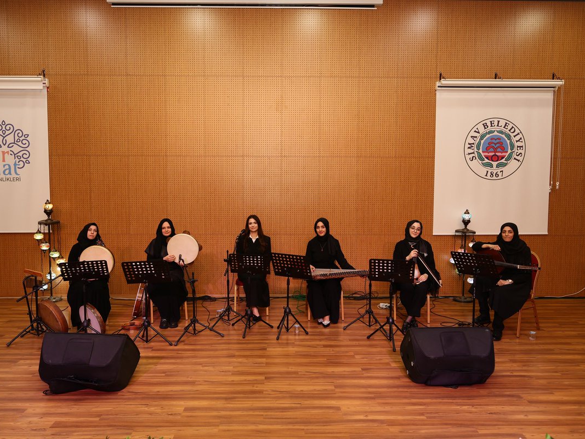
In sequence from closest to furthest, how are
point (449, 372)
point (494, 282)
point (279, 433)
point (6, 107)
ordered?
point (279, 433) → point (449, 372) → point (494, 282) → point (6, 107)

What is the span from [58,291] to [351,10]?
6.13m

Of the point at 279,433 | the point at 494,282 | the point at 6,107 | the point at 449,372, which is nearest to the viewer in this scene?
the point at 279,433

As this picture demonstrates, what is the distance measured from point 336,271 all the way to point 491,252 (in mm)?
1939

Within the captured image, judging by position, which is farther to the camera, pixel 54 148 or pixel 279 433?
pixel 54 148

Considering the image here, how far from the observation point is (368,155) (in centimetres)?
718

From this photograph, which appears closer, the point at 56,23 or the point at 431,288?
the point at 431,288

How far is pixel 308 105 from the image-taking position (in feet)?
23.2

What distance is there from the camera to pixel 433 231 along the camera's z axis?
7.24m

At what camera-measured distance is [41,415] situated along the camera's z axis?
361 cm

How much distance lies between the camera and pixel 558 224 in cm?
736

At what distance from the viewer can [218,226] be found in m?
7.14

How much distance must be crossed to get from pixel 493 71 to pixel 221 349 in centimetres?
568

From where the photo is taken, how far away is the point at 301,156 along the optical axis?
713 centimetres

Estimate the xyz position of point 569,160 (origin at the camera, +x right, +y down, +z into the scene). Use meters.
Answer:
(4.25, -0.90, 7.30)

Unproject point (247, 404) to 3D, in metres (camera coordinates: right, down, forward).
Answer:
(-0.37, 1.51, 3.81)

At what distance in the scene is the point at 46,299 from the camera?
6.89 m

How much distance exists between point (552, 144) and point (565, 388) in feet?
14.1

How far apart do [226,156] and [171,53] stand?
5.61 ft

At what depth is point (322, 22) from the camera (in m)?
6.98

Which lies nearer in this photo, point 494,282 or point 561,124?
point 494,282

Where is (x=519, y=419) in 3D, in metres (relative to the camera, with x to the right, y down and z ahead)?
(1.74, 1.53, 3.64)

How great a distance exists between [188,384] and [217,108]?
4243mm
